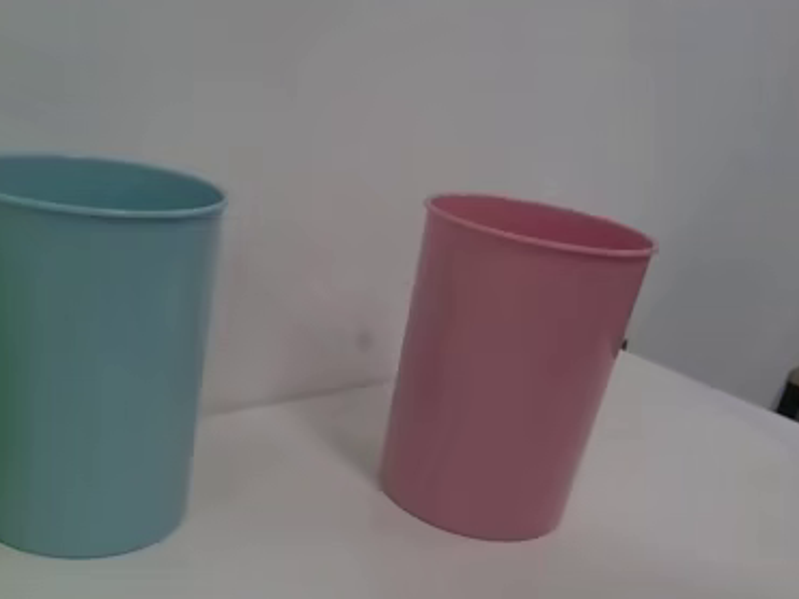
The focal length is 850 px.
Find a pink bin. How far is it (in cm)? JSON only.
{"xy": [511, 367], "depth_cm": 57.0}
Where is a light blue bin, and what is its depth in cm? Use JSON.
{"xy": [82, 352], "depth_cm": 47.8}
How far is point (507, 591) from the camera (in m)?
0.567
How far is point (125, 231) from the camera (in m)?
0.449
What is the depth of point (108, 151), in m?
0.590
